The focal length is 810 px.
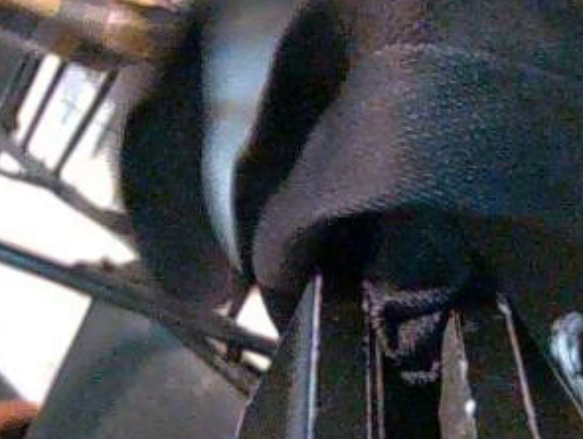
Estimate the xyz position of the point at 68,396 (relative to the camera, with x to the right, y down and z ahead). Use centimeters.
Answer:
(-20.3, 16.0, 74.8)

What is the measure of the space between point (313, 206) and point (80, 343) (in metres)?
0.699

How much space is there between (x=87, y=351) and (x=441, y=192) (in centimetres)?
70.5

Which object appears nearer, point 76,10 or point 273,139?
point 273,139

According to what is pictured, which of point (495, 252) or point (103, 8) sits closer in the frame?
point (495, 252)

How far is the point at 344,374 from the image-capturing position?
0.078 m

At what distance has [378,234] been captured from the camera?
0.088 m

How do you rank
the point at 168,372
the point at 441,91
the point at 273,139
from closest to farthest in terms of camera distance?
1. the point at 441,91
2. the point at 273,139
3. the point at 168,372

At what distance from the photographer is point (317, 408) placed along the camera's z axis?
2.92 inches

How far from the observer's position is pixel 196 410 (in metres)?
0.661

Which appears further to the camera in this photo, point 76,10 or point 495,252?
point 76,10

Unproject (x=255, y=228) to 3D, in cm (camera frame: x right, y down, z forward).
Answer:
(-0.5, 0.1, 11.5)

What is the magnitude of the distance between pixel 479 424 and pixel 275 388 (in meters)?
0.021

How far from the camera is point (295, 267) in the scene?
3.83 inches

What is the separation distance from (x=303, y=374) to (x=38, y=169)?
3.825 ft

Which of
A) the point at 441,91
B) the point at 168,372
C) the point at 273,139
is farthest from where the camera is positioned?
the point at 168,372

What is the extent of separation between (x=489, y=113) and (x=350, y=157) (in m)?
0.016

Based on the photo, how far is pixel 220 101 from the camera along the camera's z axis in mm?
135

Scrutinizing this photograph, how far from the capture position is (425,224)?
0.086m

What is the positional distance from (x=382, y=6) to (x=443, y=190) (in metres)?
0.023

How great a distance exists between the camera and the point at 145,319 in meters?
0.712

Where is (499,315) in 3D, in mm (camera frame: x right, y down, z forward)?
(23, 10, 88)

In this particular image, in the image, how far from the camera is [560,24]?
8.9 centimetres
